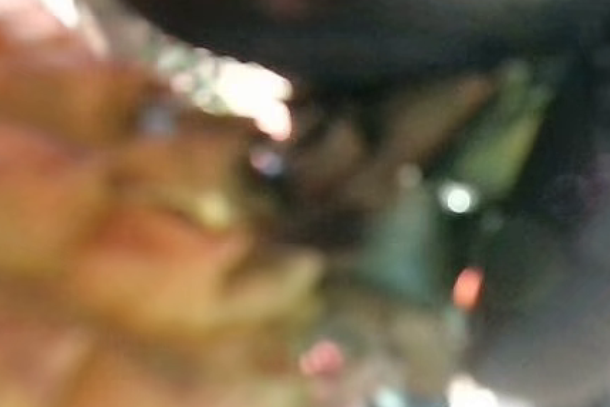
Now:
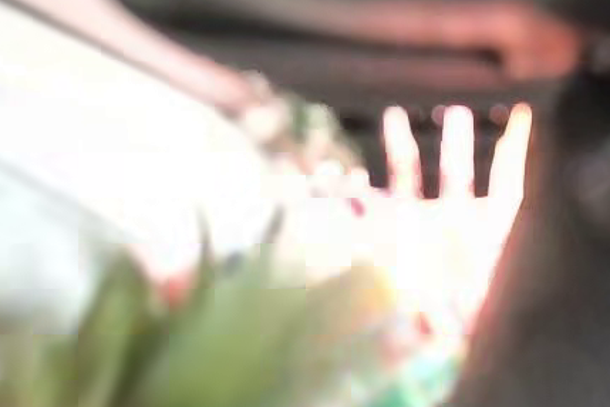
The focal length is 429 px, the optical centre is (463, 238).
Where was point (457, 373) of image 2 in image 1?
moved
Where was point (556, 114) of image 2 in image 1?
on the gripper
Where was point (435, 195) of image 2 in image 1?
moved
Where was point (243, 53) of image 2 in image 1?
on the gripper
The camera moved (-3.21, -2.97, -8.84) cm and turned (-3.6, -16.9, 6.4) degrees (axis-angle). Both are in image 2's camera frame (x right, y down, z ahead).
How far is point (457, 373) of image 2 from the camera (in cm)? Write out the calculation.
Match in image 1: it moved, so can't triangulate
Estimated depth ≈ 7.6 cm
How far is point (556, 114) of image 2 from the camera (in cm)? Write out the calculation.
Match in image 1: it moves with the camera, so can't triangulate
Estimated depth ≈ 5.5 cm
